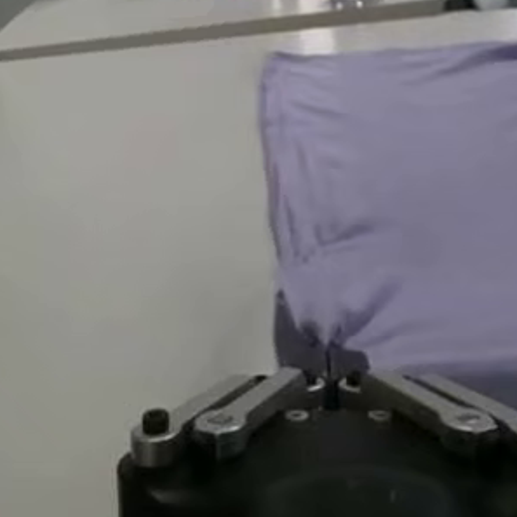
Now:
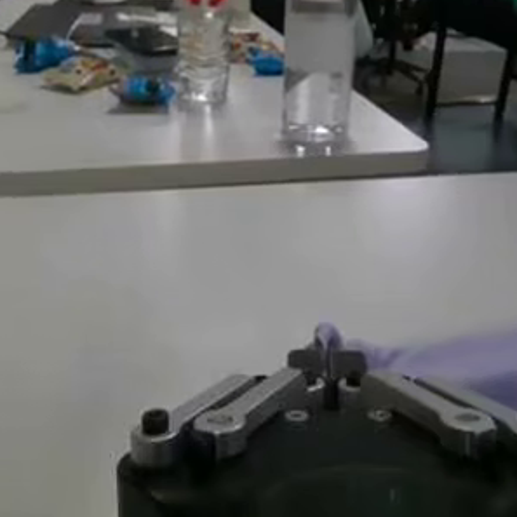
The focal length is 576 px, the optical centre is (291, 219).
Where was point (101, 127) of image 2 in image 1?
[200, 2]
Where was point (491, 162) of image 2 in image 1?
out of view
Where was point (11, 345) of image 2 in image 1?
[132, 116]
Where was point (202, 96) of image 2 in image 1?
out of view
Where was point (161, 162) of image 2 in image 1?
[234, 21]
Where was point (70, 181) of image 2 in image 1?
[173, 39]
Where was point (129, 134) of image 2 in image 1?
[220, 5]
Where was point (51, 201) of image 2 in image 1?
[159, 49]
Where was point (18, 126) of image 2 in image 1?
[141, 6]
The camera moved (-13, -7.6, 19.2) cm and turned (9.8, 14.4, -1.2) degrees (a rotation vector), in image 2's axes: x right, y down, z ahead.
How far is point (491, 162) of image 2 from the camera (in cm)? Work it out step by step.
Match in image 1: out of view, so can't triangulate
Depth by eye ≈ 275.4 cm
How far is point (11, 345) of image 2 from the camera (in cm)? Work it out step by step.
Match in image 1: (132, 116)
Lens distortion: small
Corrected for the turn = (132, 116) rotated by (-9.8, -14.4, 1.2) degrees = (-34, 205)
Shift in y = 205 - 345 = -140 px
Pixels from centre = 205 - 219 = -14 px
Depth = (focal length * move down - pixels from centre * move ahead) / shift = (576 * (-7.6) - (-14) * 19.2) / (-140) = (-4377.6 - (-268.8)) / (-140) = -4108.8 / (-140) = 29.3 cm
